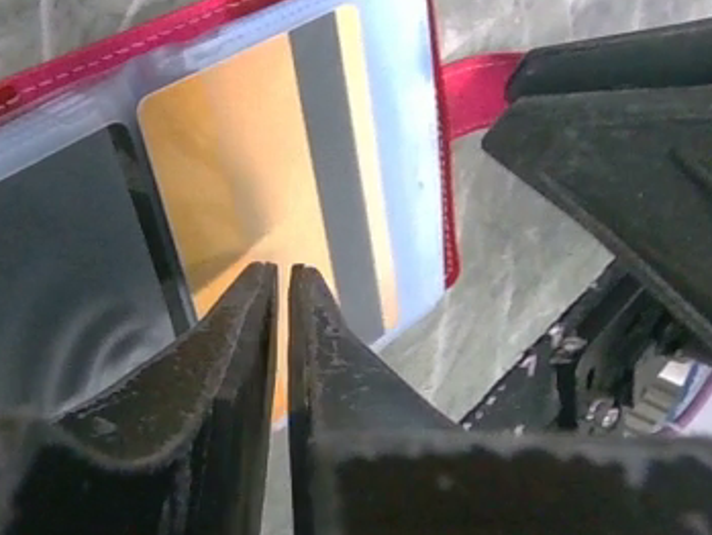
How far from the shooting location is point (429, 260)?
21.0 centimetres

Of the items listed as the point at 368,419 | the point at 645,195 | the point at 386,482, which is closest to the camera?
the point at 386,482

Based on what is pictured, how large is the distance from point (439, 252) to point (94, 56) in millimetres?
110

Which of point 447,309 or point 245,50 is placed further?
point 447,309

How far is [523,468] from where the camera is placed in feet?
0.11

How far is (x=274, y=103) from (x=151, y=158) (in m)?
0.03

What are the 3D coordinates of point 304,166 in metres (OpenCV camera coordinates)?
(-0.011, -0.021, 0.165)

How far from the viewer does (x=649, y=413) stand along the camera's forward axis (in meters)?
0.41

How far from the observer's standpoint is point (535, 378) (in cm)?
30.9

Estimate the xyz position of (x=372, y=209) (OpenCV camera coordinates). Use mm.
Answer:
(4, -14, 186)

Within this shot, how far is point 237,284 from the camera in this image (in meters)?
0.13

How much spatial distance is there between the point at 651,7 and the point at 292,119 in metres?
0.18

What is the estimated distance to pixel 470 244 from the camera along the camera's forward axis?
24.4 cm

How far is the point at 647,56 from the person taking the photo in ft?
0.59

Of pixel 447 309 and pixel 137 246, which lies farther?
pixel 447 309

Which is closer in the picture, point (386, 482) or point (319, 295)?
point (386, 482)

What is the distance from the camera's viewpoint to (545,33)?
236mm

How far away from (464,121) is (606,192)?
0.07 meters

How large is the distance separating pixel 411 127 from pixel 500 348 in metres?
0.12

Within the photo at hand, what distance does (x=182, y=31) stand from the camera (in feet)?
0.46

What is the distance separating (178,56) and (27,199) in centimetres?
3.6

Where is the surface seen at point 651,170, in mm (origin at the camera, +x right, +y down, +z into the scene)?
(56, -19, 153)

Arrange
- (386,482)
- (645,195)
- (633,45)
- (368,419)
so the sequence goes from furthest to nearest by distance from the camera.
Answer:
(633,45)
(645,195)
(368,419)
(386,482)
